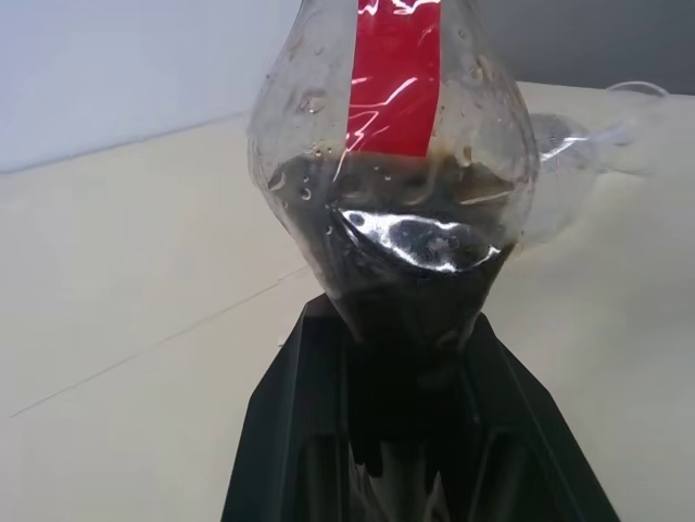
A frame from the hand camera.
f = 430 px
Estimate the camera's range to the surface at (328, 247). A rough figure will do. Tell me briefly. -> Its depth is about 6 cm.
Which object has the greater depth, the surface at (29, 395) or the surface at (357, 139)? Tell me briefly. -> The surface at (29, 395) is further.
How far off is the surface at (365, 356) from whoever took this picture? A rough figure will do. Tell me briefly. -> About 7 cm.
If I'm looking through this camera, how far away is the surface at (469, 305)? A rough figure will do. Tell me briefly. -> Approximately 6 cm.
Distance of the surface at (479, 339) from the lens? A rough figure will do. Tell me briefly. -> Estimated at 7 cm.
